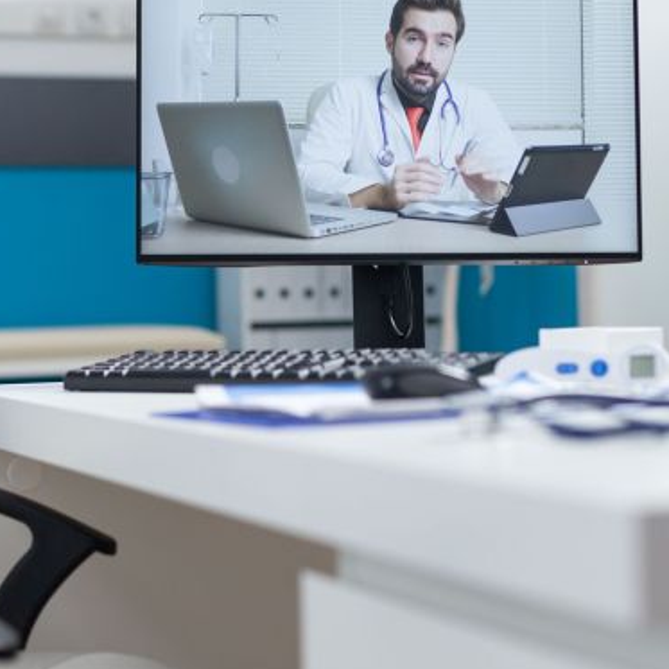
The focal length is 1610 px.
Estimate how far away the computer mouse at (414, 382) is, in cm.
105.7
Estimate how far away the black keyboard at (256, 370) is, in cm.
142.8
